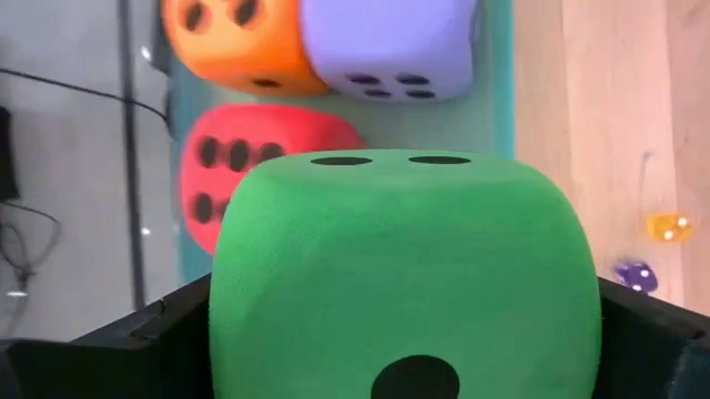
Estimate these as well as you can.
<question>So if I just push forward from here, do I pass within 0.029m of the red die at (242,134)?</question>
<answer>no</answer>
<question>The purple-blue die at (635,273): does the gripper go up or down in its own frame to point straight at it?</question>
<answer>In gripper coordinates, the vertical direction toward the purple-blue die at (635,273) is down.</answer>
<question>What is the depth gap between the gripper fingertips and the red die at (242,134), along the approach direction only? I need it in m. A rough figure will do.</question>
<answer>Approximately 0.08m.</answer>
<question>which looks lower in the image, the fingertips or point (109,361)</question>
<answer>In the image, point (109,361) appears lower than the fingertips.</answer>
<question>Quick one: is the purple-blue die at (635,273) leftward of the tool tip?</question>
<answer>no</answer>
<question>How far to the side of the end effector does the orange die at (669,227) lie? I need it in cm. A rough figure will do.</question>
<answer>Roughly 14cm to the right for the orange die at (669,227).</answer>
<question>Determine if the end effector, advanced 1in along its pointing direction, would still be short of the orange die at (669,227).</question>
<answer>yes</answer>
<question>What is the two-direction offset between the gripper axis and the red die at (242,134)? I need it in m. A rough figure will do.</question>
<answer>In the end effector's frame, pointing the fingers straight at the red die at (242,134) calls for a shift of 0.07m to the left and 0.03m up.</answer>
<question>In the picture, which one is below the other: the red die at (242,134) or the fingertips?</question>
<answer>In the picture, the fingertips are below the red die at (242,134).</answer>
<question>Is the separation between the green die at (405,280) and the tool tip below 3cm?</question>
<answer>no</answer>
